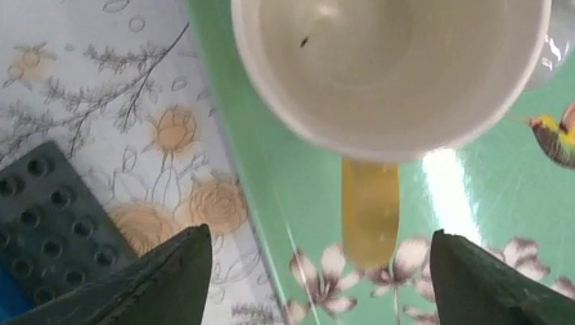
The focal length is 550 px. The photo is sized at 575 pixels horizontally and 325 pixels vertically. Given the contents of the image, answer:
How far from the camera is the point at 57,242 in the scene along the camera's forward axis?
245 mm

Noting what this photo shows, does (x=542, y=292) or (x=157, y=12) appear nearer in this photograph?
(x=542, y=292)

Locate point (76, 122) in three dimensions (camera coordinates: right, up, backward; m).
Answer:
(-0.092, 0.017, -0.250)

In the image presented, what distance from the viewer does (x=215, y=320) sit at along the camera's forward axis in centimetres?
26.5

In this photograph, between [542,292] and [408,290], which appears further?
[408,290]

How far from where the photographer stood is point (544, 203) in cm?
25.0

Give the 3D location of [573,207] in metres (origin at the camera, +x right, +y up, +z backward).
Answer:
(0.135, -0.021, -0.250)

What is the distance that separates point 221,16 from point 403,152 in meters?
0.129

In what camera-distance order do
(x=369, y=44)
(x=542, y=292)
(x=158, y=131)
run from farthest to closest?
(x=158, y=131)
(x=369, y=44)
(x=542, y=292)

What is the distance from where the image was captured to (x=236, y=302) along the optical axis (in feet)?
0.864

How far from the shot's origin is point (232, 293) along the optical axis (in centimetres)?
26.3

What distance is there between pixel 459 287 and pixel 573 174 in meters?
0.164

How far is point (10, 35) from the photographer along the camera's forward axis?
0.244 m

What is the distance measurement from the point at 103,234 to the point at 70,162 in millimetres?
35

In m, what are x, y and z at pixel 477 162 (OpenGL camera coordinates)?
(0.087, 0.000, -0.247)

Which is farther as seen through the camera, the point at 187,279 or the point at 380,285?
the point at 380,285

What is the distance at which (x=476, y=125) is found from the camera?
0.140m

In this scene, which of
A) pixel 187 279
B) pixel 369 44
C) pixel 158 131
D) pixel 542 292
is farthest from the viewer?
pixel 158 131

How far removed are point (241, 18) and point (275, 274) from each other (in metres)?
0.137

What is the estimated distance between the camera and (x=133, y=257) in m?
0.253

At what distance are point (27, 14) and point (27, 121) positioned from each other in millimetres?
45

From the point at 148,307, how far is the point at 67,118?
0.172 meters

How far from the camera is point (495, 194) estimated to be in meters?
0.250
